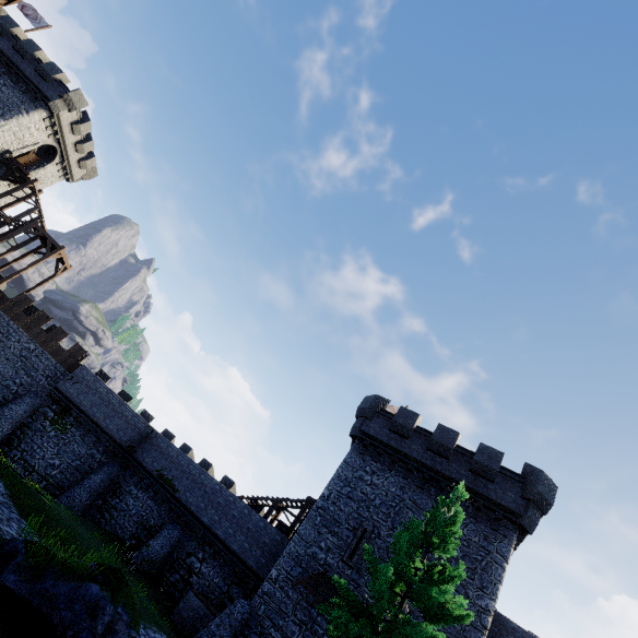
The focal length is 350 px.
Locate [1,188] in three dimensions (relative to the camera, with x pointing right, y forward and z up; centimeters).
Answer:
(-3097, 3390, 1268)

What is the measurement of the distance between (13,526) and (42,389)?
62.2 feet

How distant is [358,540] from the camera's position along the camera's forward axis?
18692mm

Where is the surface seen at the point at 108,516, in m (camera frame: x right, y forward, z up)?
(-15.81, 25.48, -14.87)

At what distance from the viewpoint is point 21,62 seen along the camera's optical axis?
102ft

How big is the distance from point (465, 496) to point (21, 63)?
46568mm

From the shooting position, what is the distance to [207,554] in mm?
22599

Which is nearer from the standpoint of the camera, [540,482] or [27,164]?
[540,482]

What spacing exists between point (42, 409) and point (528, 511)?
113 ft

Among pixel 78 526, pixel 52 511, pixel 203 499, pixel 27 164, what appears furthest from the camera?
pixel 27 164

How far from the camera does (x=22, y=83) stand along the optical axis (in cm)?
3102

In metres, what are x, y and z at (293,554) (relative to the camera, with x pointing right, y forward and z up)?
(-1.40, 18.74, -12.95)

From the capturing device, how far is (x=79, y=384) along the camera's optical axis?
2859cm

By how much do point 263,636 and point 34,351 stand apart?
2713 centimetres

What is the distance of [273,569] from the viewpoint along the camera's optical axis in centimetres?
1843

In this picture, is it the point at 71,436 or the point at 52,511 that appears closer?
the point at 52,511

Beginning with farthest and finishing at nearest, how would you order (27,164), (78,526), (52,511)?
(27,164), (78,526), (52,511)

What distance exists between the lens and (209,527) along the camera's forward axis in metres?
23.3

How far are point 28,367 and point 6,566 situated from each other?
79.0 ft

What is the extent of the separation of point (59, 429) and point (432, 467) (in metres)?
28.4

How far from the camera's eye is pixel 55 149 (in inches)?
1399

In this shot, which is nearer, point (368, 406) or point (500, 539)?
point (500, 539)

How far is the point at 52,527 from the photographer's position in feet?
51.5
